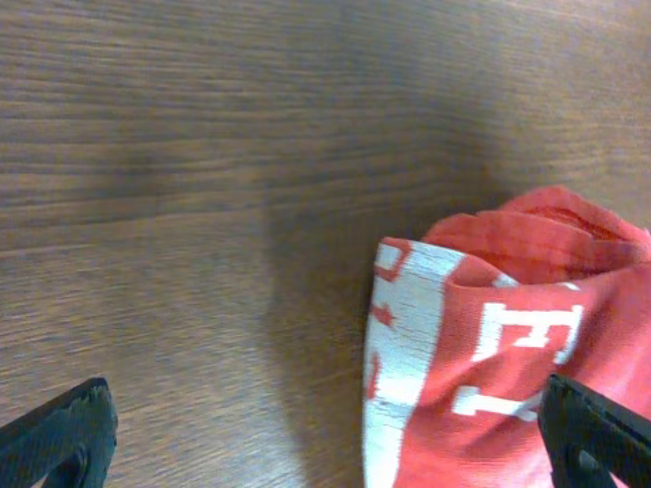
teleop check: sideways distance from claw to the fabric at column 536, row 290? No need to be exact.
Right 7 cm.
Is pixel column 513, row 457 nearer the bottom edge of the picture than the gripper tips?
Yes.
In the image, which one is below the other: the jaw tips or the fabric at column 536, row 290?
The jaw tips.
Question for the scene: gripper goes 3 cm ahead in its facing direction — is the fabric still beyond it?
Yes.
